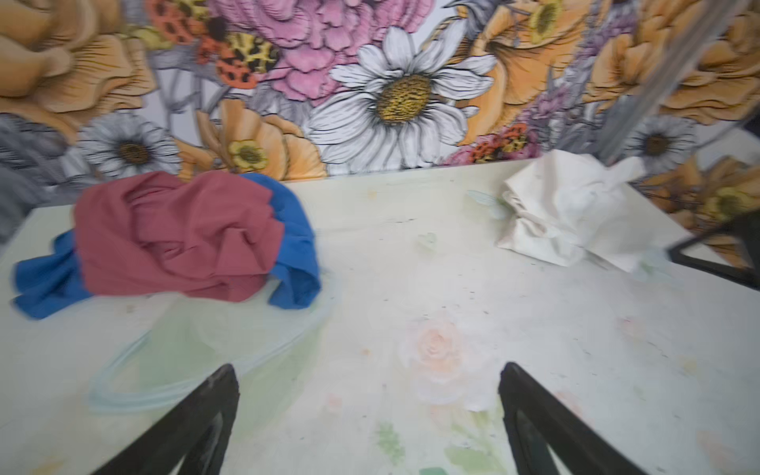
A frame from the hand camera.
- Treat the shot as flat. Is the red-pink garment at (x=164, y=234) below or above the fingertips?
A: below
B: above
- B: above
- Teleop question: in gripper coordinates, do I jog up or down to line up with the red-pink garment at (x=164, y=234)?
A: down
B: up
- A: down
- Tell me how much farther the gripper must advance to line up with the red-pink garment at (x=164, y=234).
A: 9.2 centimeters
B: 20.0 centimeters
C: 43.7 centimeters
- B: 20.0 centimeters
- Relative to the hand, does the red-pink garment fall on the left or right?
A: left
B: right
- A: left
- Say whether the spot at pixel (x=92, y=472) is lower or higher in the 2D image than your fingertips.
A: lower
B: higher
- A: lower
